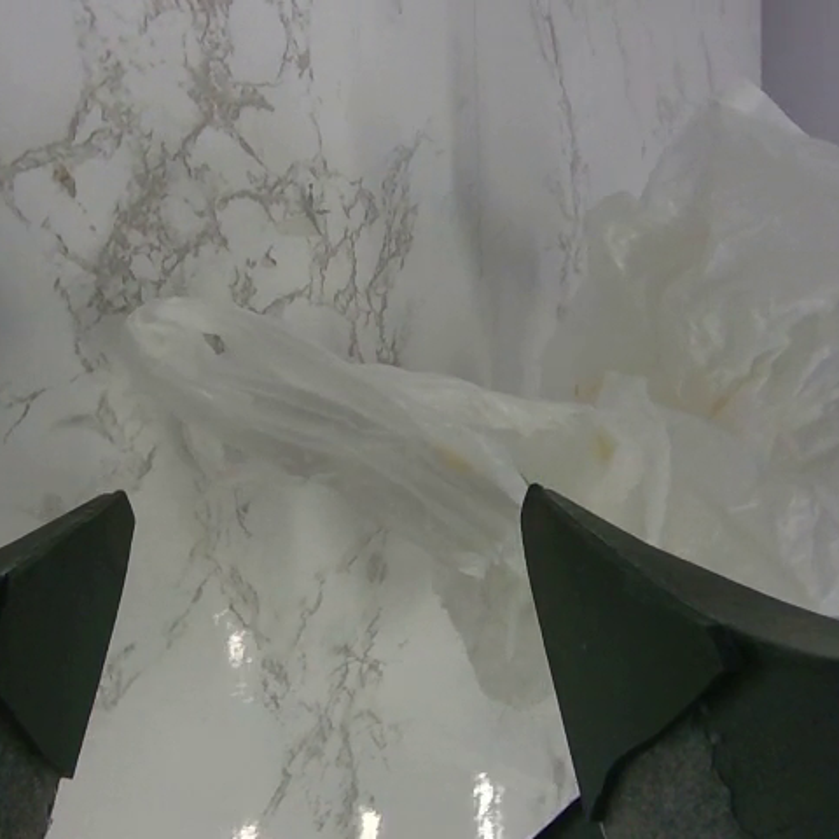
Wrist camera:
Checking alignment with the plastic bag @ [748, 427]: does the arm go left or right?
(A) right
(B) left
A
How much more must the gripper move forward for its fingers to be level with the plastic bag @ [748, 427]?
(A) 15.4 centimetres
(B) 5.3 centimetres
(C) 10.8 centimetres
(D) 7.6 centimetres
B
